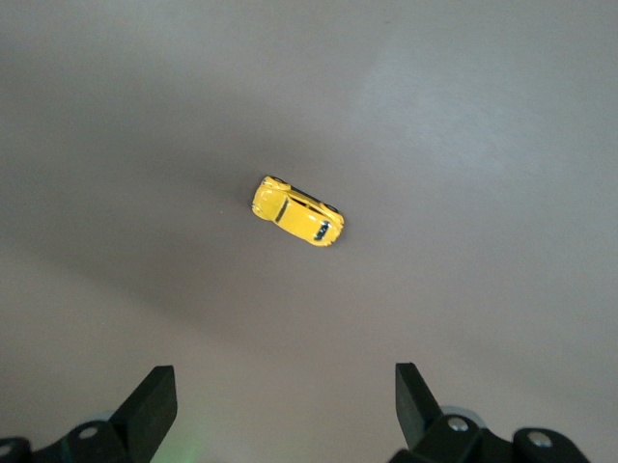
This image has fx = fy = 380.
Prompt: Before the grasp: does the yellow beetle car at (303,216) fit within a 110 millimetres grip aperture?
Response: yes

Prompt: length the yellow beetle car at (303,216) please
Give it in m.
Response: 0.103 metres

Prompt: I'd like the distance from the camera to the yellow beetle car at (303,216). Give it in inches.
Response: 15.7 inches

